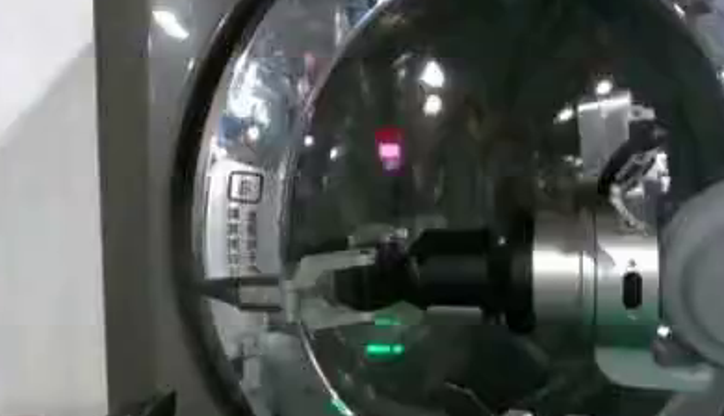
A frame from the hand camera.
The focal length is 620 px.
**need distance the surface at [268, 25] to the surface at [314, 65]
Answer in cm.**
around 4.7 centimetres

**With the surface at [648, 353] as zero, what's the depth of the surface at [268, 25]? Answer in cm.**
around 16.1 centimetres

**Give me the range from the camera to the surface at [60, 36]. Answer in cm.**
around 119.5 centimetres

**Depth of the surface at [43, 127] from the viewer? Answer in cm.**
around 117.8 centimetres

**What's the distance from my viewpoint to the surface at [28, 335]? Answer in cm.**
around 114.8 centimetres

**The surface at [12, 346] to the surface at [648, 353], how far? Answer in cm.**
around 119.2 centimetres

